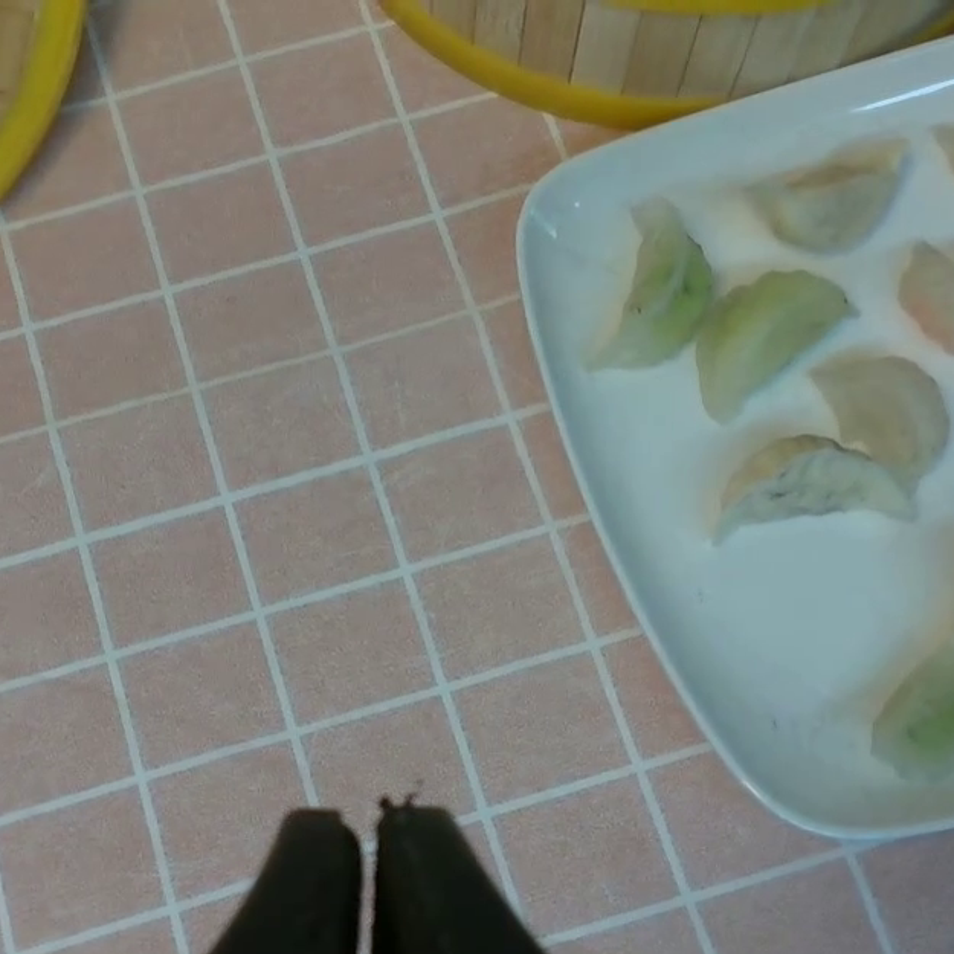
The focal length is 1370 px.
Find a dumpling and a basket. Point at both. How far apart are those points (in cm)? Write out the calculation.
Dumpling: at (767, 322), depth ≈ 42.1 cm
Basket: at (617, 63), depth ≈ 44.7 cm
Gap in the image plane ≈ 9.7 cm
Depth gap = 44.7 - 42.1 = 2.6 cm
Distance = sqrt(gap in the image plane^2 + depth gap^2) = sqrt(9.7^2 + 2.6^2) = 10.0 cm
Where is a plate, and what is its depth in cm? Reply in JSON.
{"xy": [794, 612], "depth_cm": 41.0}
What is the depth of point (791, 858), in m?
0.393
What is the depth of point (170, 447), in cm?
44.0
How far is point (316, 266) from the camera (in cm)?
45.8
